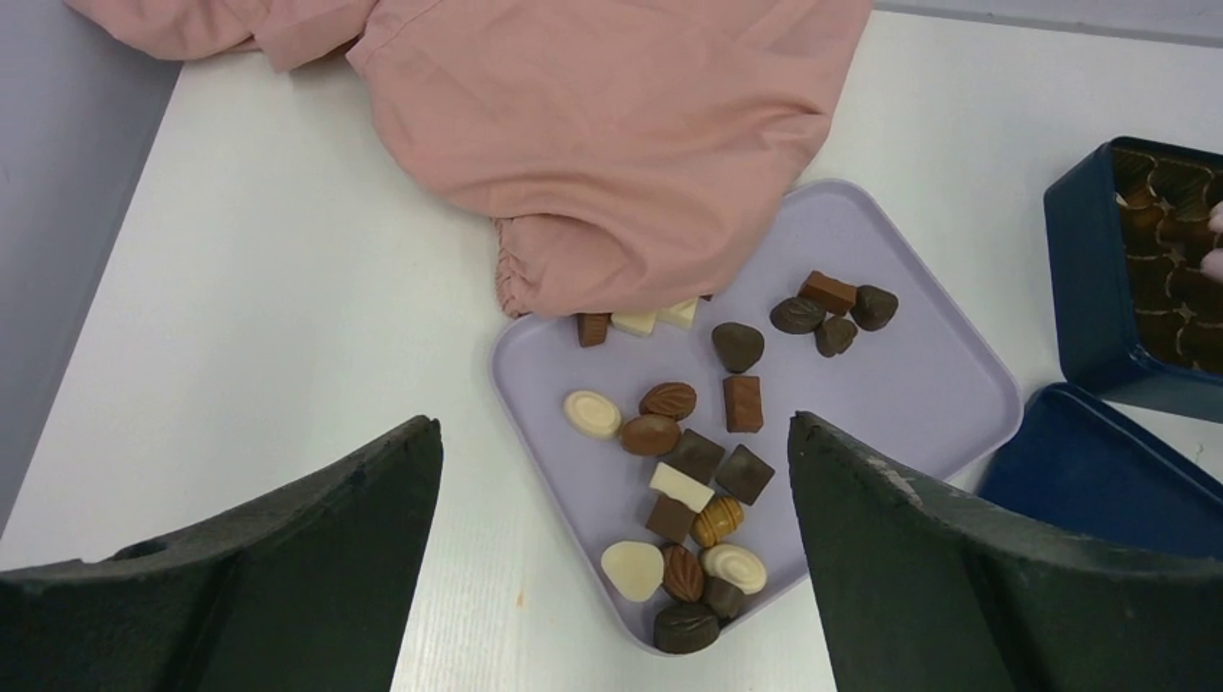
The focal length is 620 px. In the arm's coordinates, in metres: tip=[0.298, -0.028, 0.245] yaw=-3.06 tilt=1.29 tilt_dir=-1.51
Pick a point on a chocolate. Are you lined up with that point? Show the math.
Chocolate: at (736, 338)
Where the gripper would land if lowered vertically: (586, 538)
Error right in the picture ≈ 0.092 m
Error up in the picture ≈ 0.120 m
Picture right, in the arm's axes = (cos(yaw), sin(yaw)) = (cos(-3.06), sin(-3.06)) = (-0.997, -0.082)
Picture up, in the arm's axes = (-sin(yaw), cos(yaw)) = (0.082, -0.997)
Move = error right · picture right + error up · picture up = 0.092 · (-0.997, -0.082) + 0.120 · (0.082, -0.997) = (-0.082, -0.127) m
Goal = tip + move = (0.298, -0.028) + (-0.082, -0.127) = (0.216, -0.155) m
Length of the move = √((-0.082)² + (-0.127)²) = 0.151 m
Lined up (within 0.02 m)? 0.151 ≥ 0.02, so no
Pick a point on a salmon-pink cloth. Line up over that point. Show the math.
Salmon-pink cloth: at (613, 121)
Where the gripper would land if lowered vertically: (586, 538)
Error right in the picture ≈ 0.012 m
Error up in the picture ≈ 0.263 m
Picture right, in the arm's axes = (cos(yaw), sin(yaw)) = (cos(-3.06), sin(-3.06)) = (-0.997, -0.082)
Picture up, in the arm's axes = (-sin(yaw), cos(yaw)) = (0.082, -0.997)
Move = error right · picture right + error up · picture up = 0.012 · (-0.997, -0.082) + 0.263 · (0.082, -0.997) = (0.010, -0.263) m
Goal = tip + move = (0.298, -0.028) + (0.010, -0.263) = (0.308, -0.291) m
Length of the move = √(0.010² + (-0.263)²) = 0.263 m
Lined up before the move (within 0.02 m)? 0.263 ≥ 0.02, so no
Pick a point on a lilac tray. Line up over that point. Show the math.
Lilac tray: at (919, 392)
Where the gripper would land if lowered vertically: (586, 538)
Error right in the picture ≈ 0.222 m
Error up in the picture ≈ 0.094 m
Picture right, in the arm's axes = (cos(yaw), sin(yaw)) = (cos(-3.06), sin(-3.06)) = (-0.997, -0.082)
Picture up, in the arm's axes = (-sin(yaw), cos(yaw)) = (0.082, -0.997)
Move = error right · picture right + error up · picture up = 0.222 · (-0.997, -0.082) + 0.094 · (0.082, -0.997) = (-0.214, -0.112) m
Goal = tip + move = (0.298, -0.028) + (-0.214, -0.112) = (0.084, -0.140) m
Length of the move = √((-0.214)² + (-0.112)²) = 0.242 m
Lined up before the move (within 0.02 m)? 0.242 ≥ 0.02, so no
